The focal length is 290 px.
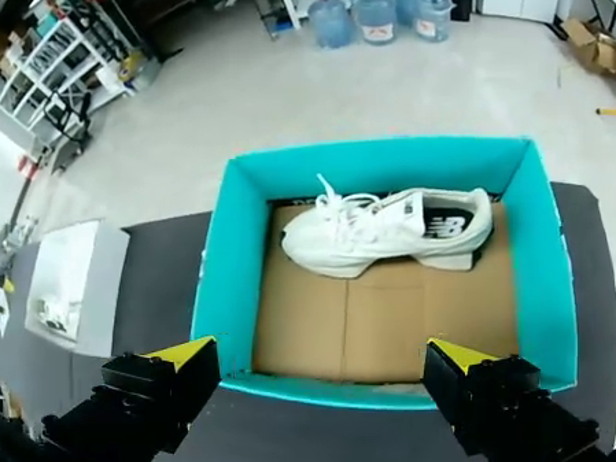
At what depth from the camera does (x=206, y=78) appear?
223.3 cm

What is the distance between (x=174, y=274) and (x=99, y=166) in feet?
8.629

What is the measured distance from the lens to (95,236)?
0.502 m

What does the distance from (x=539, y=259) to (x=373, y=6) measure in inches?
77.65

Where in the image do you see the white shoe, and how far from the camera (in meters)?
[383, 231], 0.331 meters

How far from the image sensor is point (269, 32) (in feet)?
7.048

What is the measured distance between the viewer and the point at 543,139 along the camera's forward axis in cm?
117.8

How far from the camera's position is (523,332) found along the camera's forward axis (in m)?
0.294

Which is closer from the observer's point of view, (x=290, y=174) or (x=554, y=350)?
(x=554, y=350)

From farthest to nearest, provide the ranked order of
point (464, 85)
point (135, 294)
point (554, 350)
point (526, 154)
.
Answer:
point (464, 85) → point (135, 294) → point (526, 154) → point (554, 350)

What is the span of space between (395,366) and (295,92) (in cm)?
181.8

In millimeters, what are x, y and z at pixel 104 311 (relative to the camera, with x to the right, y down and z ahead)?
(-442, 169, 499)

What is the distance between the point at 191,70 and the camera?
241.1cm

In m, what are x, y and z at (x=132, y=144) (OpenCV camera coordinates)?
(-1.586, -0.785, 2.195)

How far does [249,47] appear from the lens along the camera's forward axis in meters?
2.267

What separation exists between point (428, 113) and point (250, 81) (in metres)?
1.341

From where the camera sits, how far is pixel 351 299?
16.05 inches

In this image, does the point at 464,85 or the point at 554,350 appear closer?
the point at 554,350
